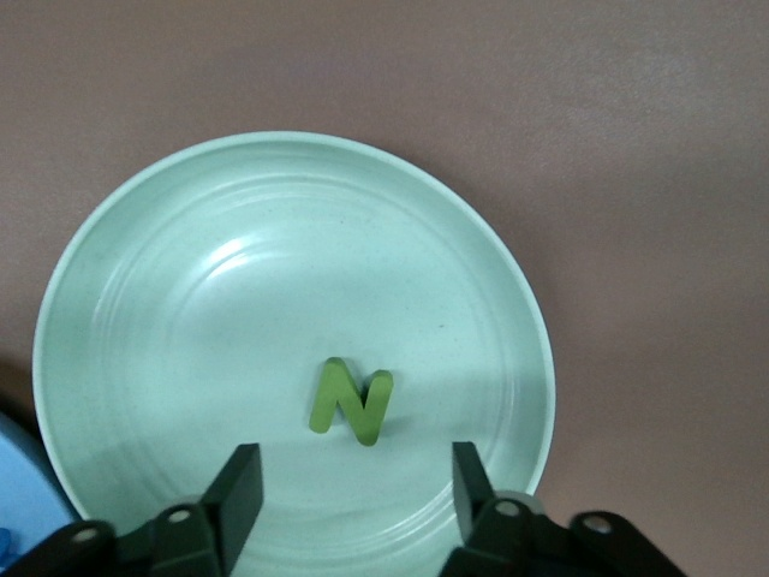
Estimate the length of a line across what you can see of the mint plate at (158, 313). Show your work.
True size ≈ 19.5 cm
Opposite edges: (33, 354), (550, 354)
Size in pixels = 550 - 33 = 517 px
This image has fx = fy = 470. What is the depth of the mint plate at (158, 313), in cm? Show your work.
Depth = focal length × true size / size in pixels = 470 × 19.5 / 517 = 17.7 cm
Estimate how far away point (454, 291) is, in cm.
18.4
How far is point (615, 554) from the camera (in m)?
0.093
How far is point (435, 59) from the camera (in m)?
0.179
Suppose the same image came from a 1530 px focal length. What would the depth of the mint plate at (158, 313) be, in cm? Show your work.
Depth = focal length × true size / size in pixels = 1530 × 19.5 / 517 = 57.7 cm
